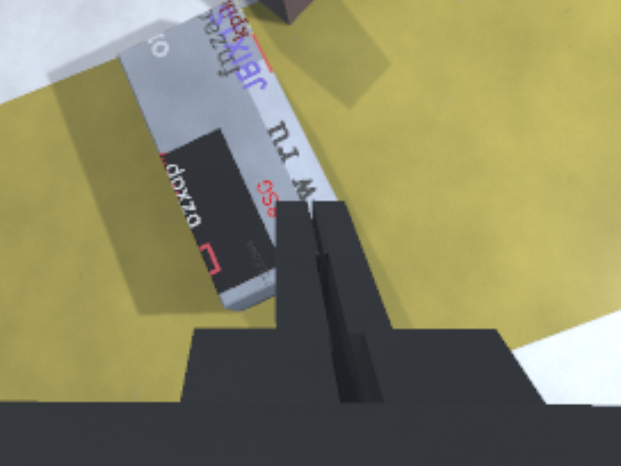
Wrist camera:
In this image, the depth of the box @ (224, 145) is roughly 317 millimetres.
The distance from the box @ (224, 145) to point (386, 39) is 110 millimetres.
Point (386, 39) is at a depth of 369 millimetres.
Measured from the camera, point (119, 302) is 359 millimetres away.
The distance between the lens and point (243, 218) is 312 millimetres.
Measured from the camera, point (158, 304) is 358 millimetres away.
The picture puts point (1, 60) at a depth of 381 millimetres.
